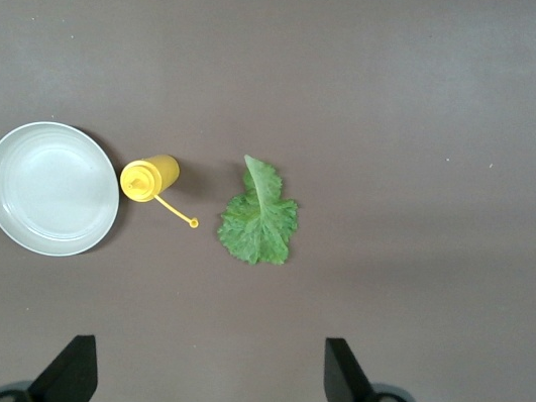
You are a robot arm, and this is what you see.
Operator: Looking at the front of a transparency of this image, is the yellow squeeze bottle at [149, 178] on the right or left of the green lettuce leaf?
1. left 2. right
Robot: 1.
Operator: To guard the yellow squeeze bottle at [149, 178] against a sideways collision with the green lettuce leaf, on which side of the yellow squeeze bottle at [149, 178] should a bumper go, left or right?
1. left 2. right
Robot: 2.
